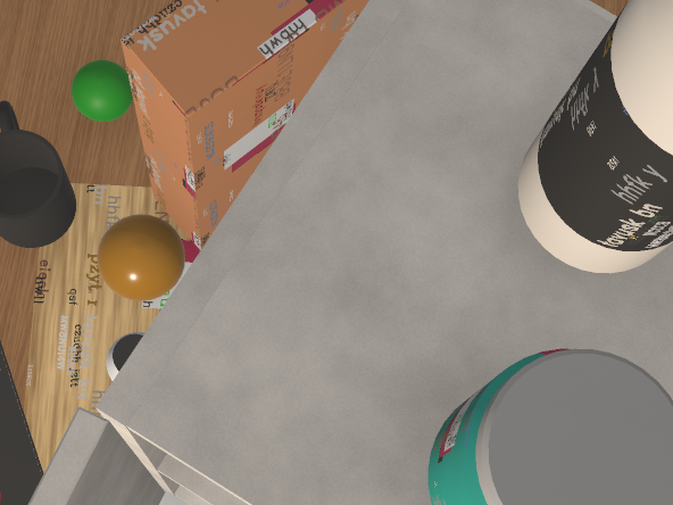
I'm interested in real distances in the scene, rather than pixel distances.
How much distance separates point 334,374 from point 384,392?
23mm

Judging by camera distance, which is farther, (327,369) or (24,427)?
(24,427)

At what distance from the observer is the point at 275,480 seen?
541 millimetres

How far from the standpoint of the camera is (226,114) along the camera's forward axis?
0.77 metres

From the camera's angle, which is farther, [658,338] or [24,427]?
[24,427]

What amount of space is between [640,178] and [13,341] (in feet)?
2.17

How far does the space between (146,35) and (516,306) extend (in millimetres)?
293

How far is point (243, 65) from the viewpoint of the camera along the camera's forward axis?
2.419 feet

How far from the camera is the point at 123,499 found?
730mm

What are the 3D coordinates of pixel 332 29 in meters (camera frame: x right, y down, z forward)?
(-0.002, -0.136, 0.781)

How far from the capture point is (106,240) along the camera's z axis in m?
0.97

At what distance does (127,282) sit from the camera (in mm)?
966

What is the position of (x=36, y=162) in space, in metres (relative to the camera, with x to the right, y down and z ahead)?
(-0.236, -0.071, 1.020)

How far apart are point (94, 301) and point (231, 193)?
15.9 cm

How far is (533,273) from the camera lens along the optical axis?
1.877 feet

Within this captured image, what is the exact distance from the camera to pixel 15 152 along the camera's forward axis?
99.6cm
